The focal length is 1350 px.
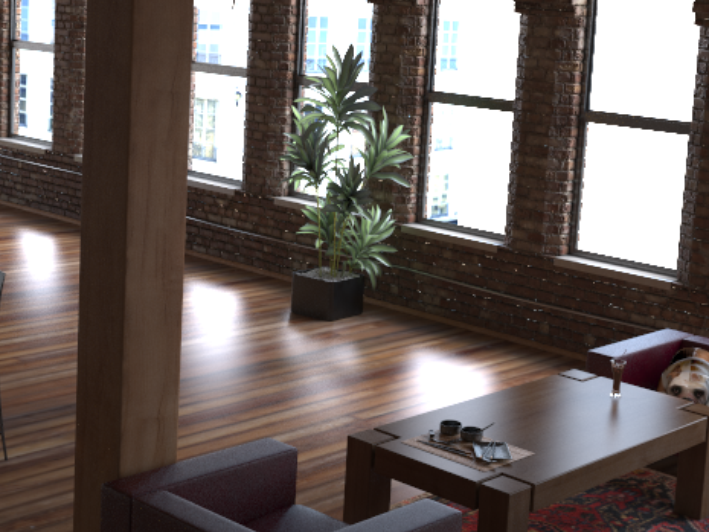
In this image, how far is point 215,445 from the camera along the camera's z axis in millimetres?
7430

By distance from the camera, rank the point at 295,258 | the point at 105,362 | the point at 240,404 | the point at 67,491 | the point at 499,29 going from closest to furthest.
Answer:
1. the point at 105,362
2. the point at 67,491
3. the point at 240,404
4. the point at 499,29
5. the point at 295,258

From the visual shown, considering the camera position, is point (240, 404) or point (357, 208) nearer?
point (240, 404)

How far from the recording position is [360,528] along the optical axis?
4885 mm

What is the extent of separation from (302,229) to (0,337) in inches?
98.6

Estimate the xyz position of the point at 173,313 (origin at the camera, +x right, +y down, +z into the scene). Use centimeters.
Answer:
(-71, 18, 536)

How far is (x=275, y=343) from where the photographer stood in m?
9.55

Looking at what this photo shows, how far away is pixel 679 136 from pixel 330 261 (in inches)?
132

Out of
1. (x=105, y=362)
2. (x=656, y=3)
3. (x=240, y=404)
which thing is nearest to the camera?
(x=105, y=362)

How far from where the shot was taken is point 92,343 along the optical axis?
534 centimetres

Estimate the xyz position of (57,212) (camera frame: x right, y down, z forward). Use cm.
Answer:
(-303, -55, 1386)

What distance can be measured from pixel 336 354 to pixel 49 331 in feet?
6.64

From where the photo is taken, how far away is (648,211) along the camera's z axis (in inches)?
363

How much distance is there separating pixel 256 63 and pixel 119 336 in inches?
262

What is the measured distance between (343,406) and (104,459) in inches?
119

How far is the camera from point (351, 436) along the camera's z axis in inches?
236

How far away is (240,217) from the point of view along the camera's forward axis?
11.9 metres

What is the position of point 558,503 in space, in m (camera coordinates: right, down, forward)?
(1.02, 1.18, 6.78)

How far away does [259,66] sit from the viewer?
11525 mm

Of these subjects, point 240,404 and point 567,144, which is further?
point 567,144

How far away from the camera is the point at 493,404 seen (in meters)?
6.56

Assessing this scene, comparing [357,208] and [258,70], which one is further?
[258,70]

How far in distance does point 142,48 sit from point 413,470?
6.90 feet
